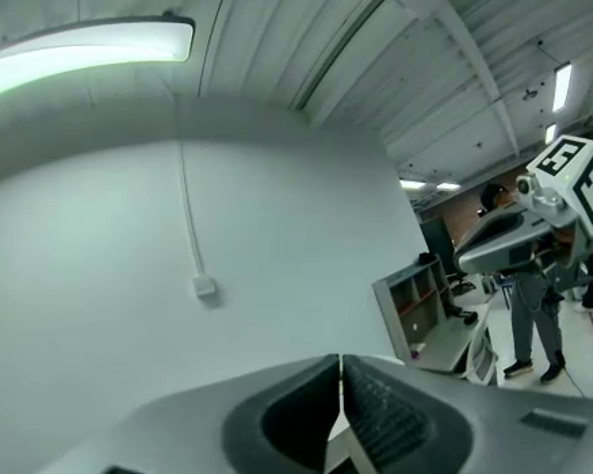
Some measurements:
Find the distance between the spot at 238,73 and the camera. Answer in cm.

The camera is 115.5 centimeters from the spot at 238,73.

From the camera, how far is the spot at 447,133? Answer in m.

Estimated at 2.356 meters.

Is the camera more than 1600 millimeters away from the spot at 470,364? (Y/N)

N

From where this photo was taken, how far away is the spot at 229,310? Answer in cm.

Maybe 91.1 centimeters.

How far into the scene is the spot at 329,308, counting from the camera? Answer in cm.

Depth: 112.0 centimeters.

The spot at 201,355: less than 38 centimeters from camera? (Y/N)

N

